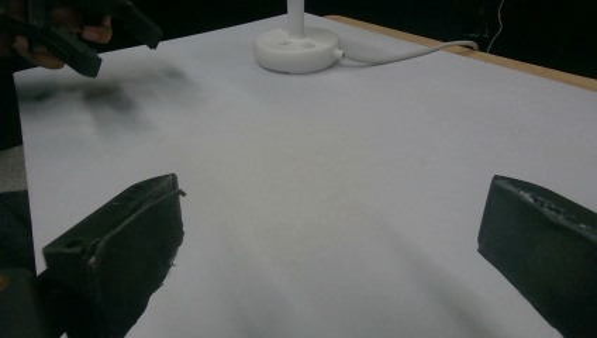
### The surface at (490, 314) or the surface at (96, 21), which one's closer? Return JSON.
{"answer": "surface at (490, 314)"}

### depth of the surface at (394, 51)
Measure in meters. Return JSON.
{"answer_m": 0.444}

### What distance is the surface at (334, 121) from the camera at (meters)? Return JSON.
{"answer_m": 0.299}

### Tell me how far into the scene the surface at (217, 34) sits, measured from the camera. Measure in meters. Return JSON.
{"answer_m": 0.531}

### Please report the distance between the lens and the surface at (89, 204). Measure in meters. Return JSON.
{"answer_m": 0.220}

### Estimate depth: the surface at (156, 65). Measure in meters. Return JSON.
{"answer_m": 0.427}

